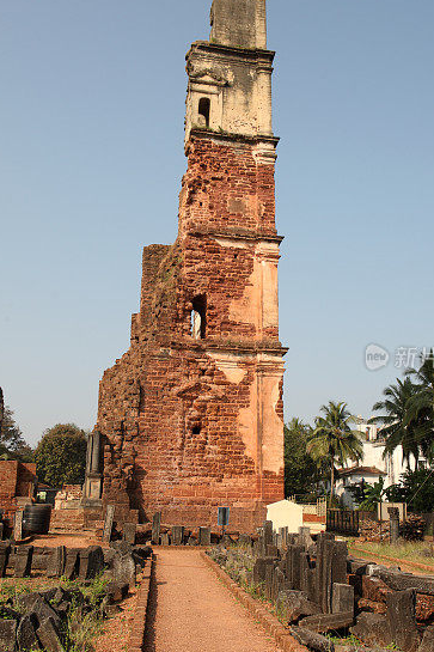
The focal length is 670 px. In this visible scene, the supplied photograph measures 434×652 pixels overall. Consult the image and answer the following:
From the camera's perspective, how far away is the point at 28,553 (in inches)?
444

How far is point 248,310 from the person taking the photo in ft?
66.1

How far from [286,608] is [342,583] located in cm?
75

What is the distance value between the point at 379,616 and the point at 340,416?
43611 millimetres

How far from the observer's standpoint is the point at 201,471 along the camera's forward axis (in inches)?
731

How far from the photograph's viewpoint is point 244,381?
1953cm

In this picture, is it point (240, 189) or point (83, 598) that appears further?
point (240, 189)

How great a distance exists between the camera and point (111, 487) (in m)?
17.7

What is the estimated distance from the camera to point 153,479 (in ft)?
60.0

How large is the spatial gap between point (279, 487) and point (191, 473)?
2522 mm

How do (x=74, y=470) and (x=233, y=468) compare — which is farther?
(x=74, y=470)

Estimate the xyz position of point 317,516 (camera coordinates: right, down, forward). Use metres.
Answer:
(2.83, 5.36, 18.69)

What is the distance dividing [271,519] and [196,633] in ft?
30.8

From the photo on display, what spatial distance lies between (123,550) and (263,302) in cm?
976

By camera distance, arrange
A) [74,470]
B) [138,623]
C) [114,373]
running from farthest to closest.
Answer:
[74,470], [114,373], [138,623]

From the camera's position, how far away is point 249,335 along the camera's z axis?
19973 millimetres

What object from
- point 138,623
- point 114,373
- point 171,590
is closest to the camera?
point 138,623

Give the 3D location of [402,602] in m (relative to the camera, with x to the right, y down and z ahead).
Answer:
(1.84, 2.74, 6.52)

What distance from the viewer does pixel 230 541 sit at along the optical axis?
17291 millimetres

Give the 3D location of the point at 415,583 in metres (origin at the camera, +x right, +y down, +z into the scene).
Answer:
(2.44, 3.15, 8.07)

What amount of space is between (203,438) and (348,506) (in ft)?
125

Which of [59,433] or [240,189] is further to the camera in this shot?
[59,433]

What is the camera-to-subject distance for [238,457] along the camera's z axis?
62.1 ft
